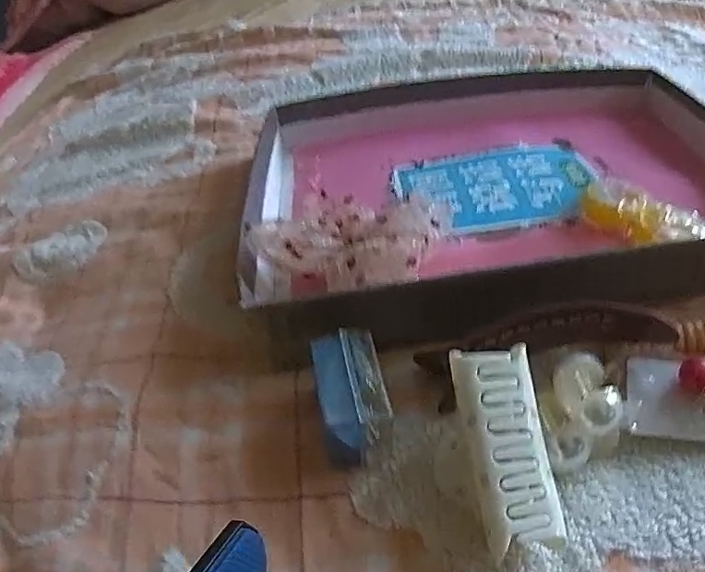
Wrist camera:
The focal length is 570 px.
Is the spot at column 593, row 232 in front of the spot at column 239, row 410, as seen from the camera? no
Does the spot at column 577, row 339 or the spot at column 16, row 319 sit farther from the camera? the spot at column 16, row 319
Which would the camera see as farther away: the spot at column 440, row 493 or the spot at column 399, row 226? the spot at column 399, row 226
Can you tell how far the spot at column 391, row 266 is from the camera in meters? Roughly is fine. 0.24 metres
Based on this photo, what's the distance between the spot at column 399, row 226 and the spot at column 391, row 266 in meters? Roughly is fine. 0.04 metres
